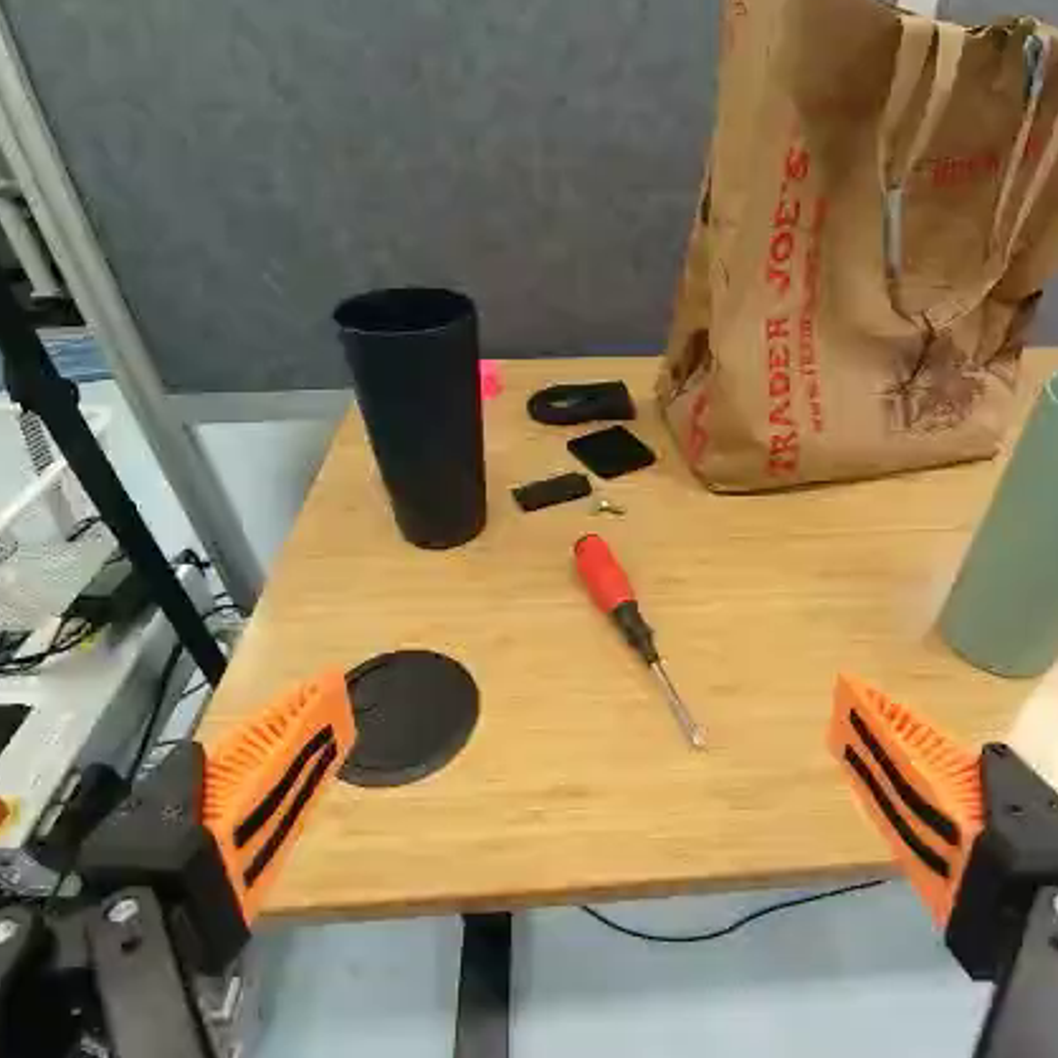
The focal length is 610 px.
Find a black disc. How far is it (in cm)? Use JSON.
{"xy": [413, 715], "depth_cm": 34.8}
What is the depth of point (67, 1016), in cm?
10.4
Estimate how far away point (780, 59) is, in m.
0.358
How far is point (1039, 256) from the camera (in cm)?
48.4
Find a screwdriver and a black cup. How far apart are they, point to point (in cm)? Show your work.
Screwdriver: pixel (616, 591), depth ≈ 40.3 cm
Black cup: pixel (421, 429), depth ≈ 39.5 cm
Gap in the image plane ≈ 16.6 cm
Depth gap = 40.3 − 39.5 = 0.8 cm
Distance = √(gap in the image plane² + depth gap²) = √(16.6² + 0.8²) = 16.6 cm
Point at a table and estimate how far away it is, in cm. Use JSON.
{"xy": [644, 821], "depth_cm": 30.3}
